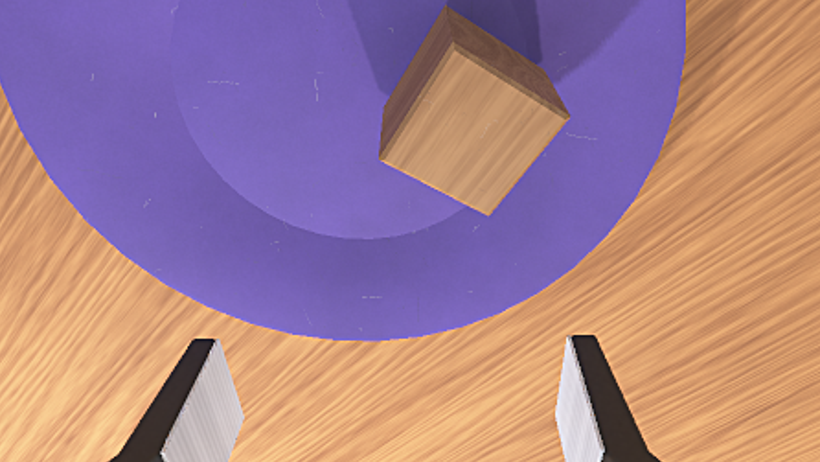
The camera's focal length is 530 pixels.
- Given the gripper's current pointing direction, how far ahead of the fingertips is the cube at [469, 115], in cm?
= 6.6
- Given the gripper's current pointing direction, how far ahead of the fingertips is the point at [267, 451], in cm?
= 12.4
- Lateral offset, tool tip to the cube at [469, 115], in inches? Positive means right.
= 0.7
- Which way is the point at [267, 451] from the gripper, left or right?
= left
